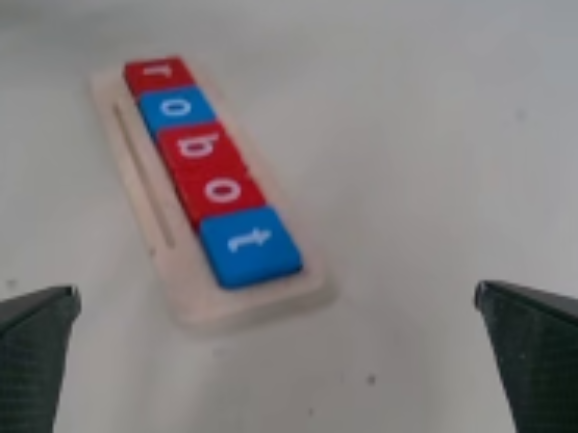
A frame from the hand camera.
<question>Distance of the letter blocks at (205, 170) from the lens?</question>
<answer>about 9.0 inches</answer>
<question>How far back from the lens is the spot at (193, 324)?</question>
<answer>about 7.4 inches</answer>
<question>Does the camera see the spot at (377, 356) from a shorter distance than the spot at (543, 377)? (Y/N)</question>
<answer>N</answer>
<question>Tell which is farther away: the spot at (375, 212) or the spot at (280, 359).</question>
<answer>the spot at (375, 212)</answer>
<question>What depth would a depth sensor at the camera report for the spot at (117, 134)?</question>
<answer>about 10.1 inches</answer>
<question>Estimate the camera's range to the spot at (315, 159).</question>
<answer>about 9.9 inches</answer>
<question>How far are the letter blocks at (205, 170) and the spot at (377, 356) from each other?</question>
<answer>about 3.9 inches</answer>
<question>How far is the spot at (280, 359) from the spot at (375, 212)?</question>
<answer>about 3.0 inches</answer>
